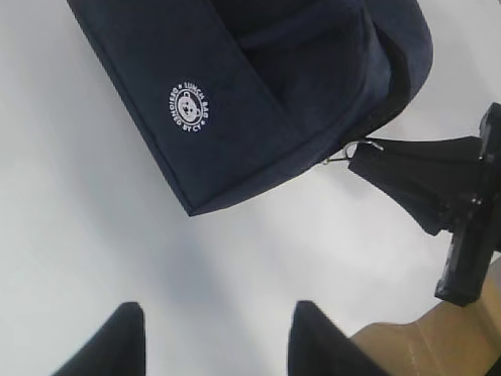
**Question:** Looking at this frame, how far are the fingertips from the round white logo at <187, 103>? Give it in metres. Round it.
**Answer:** From the end effector fingertips to the round white logo at <187, 103> it is 0.28 metres.

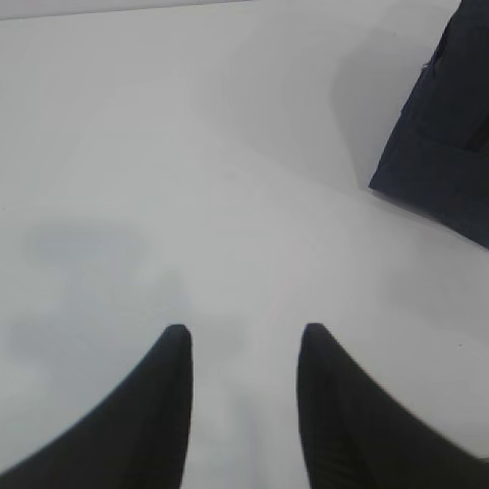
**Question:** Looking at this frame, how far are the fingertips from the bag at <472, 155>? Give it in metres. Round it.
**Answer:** From the end effector fingertips to the bag at <472, 155> it is 0.32 metres.

